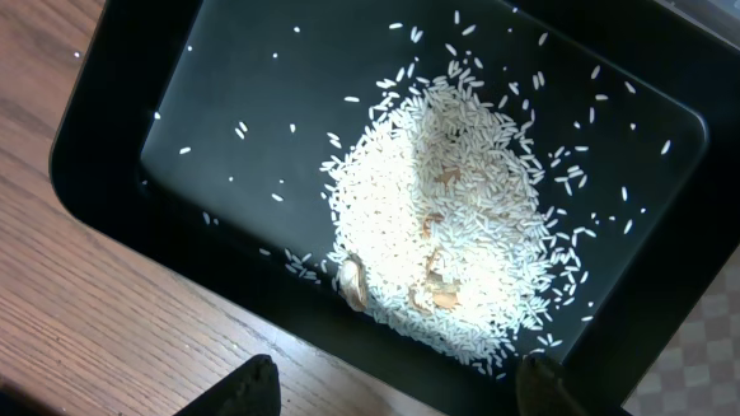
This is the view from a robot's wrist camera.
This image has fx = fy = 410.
wrist camera vertical offset from the tool axis to the black tray located at <717, 102>
In centimetres, please.

up: 4.3

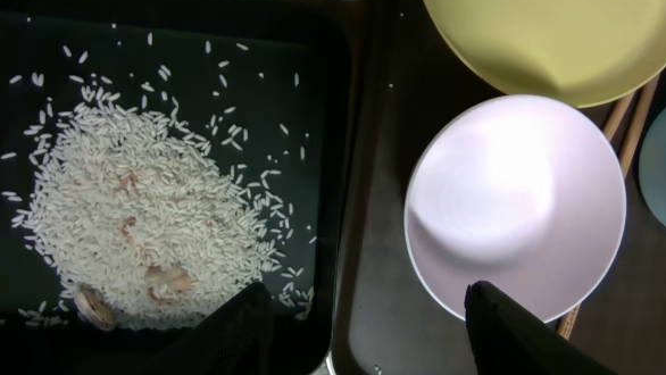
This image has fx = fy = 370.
wrist camera vertical offset from the tool axis to the black tray located at <72, 6>
In centimetres, please.

up: 6.6

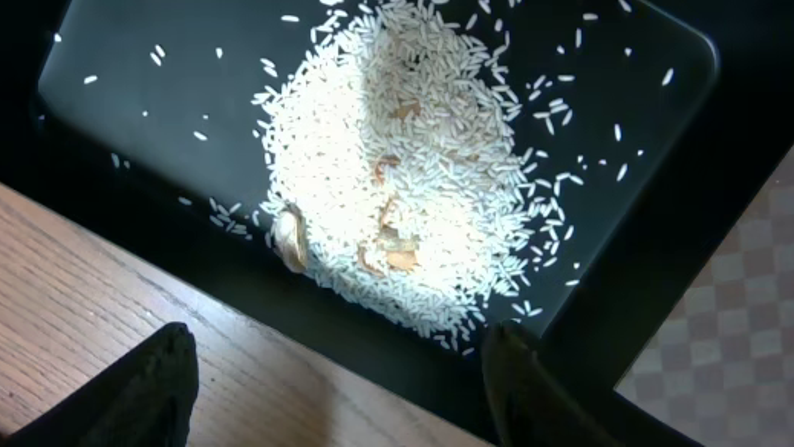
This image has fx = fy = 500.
wrist camera vertical offset from the tool axis to the black tray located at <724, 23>
In centimetres, please.

up: 4.1

